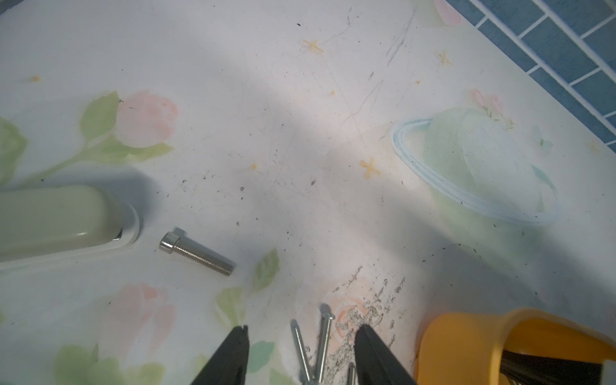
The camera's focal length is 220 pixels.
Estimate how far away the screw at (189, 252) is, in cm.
13.9
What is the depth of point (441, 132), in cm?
25.6
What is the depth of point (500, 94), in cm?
31.8
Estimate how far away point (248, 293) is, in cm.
15.3
